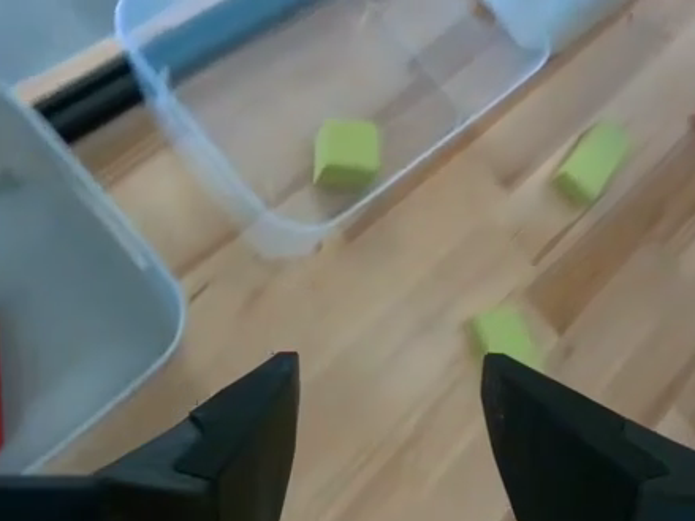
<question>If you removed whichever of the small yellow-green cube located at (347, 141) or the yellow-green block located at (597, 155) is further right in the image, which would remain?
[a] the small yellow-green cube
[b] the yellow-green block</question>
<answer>a</answer>
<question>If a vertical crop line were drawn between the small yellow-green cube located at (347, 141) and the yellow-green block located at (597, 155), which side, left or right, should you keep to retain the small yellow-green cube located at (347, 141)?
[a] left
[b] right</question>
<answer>a</answer>
